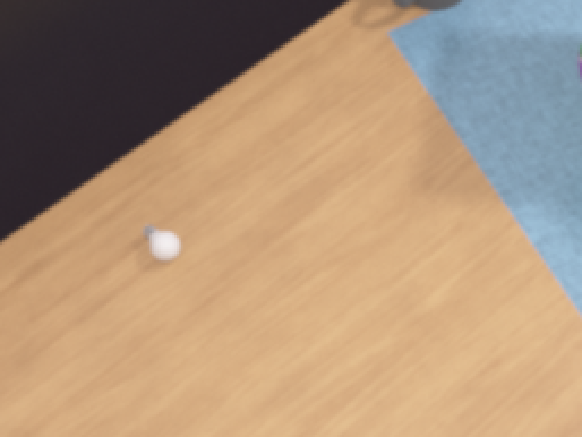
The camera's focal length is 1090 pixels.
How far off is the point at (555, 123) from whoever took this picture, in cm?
Approx. 103.5 cm.
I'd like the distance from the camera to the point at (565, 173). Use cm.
Approx. 100.2 cm.
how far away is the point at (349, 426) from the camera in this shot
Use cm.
Approx. 91.0 cm.
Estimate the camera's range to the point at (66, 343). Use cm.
Approx. 101.1 cm.
